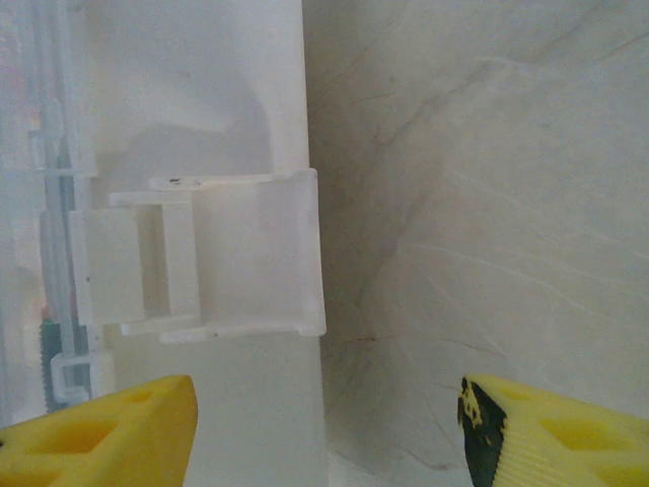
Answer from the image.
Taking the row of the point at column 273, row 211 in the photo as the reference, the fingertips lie below it.
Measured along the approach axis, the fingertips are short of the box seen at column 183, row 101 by 59 millimetres.
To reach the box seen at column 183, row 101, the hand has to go left.
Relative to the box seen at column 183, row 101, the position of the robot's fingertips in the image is lower.
